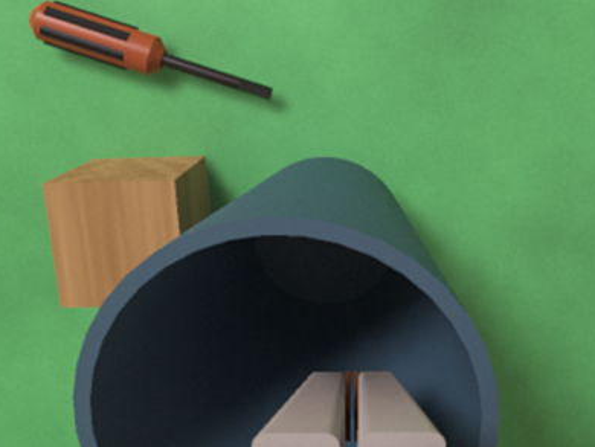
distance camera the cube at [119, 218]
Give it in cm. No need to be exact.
roughly 19 cm
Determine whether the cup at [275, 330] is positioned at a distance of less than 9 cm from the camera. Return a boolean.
false
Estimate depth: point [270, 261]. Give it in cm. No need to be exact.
roughly 23 cm
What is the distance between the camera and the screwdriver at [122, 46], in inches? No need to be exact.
roughly 8 in
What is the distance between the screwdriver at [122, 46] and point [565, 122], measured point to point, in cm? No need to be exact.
roughly 14 cm
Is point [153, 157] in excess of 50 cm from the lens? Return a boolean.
false
